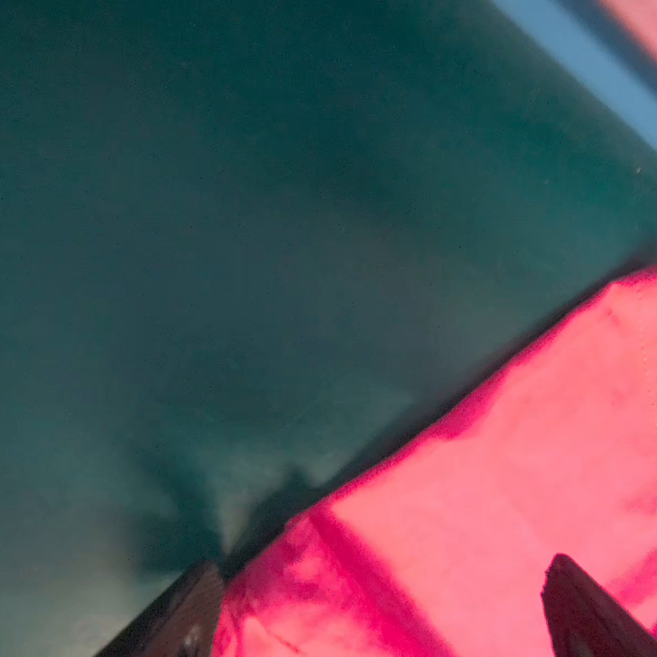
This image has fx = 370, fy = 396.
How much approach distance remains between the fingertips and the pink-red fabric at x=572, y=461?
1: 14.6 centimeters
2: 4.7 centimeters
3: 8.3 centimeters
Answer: 2
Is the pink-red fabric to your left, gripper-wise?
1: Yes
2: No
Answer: 2
